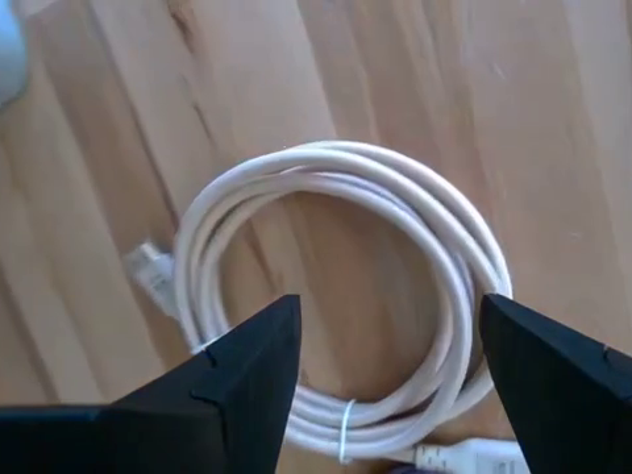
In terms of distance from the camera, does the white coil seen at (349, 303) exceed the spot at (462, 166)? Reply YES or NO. YES.
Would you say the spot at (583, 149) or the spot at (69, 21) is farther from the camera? spot at (69, 21)
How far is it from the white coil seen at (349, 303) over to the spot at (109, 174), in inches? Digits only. 5.3
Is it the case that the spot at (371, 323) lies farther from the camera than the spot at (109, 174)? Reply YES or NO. NO.
